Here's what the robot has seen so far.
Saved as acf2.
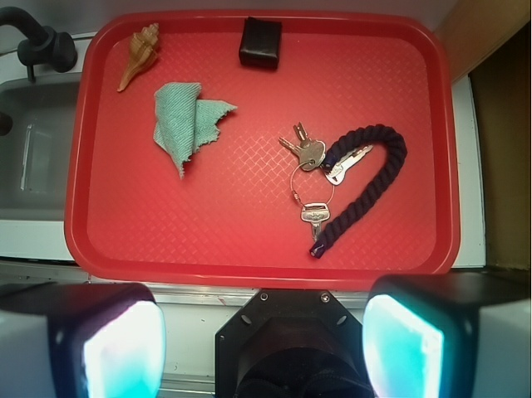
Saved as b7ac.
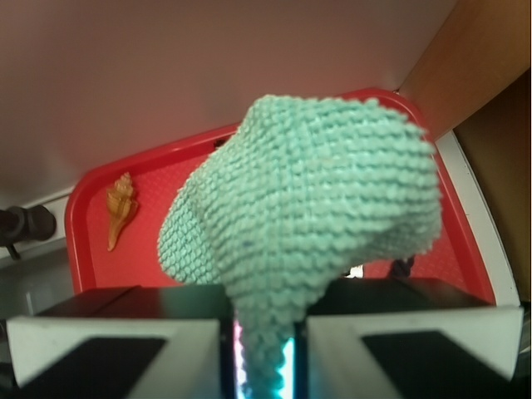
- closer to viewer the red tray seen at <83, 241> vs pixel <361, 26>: pixel <361, 26>
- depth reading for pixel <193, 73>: 21.6 cm
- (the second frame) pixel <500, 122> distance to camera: 24.8 cm
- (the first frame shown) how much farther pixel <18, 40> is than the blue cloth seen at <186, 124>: 4.9 cm
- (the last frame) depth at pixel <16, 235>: 27.7 cm
